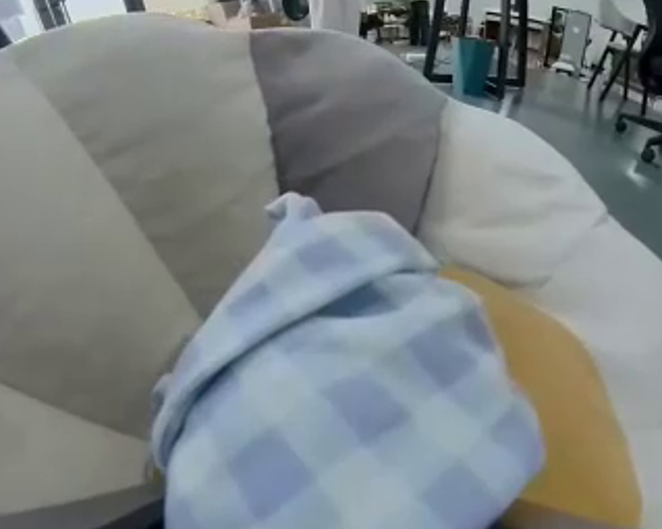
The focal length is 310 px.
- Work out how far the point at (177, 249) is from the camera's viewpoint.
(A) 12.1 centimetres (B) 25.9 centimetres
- B
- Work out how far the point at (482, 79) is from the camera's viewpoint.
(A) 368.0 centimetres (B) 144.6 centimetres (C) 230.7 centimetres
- B
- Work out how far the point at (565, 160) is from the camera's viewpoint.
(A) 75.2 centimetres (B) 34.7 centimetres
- B
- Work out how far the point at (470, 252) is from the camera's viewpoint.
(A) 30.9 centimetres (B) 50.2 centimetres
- A
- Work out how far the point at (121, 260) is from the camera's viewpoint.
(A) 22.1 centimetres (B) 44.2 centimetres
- A
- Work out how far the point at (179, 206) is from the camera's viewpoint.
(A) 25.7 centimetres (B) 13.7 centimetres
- A
